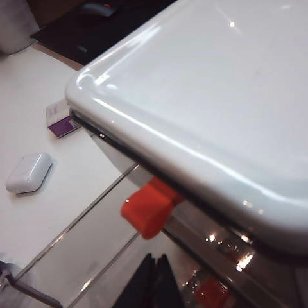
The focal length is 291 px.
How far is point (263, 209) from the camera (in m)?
0.061
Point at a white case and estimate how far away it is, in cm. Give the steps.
Position in the image: (29, 173)
Edges: (16, 194), (43, 153)
Size in pixels = √((43 − 16)² + (194 − 153)²) = 49 px
True size ≈ 5.7 cm
Distance from the camera = focal length × true size ÷ size in pixels = 291 × 5.7 ÷ 49 = 33.9 cm
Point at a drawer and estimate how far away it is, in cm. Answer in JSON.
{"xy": [251, 109], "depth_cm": 8.2}
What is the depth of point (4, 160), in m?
0.420
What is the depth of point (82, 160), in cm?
36.1
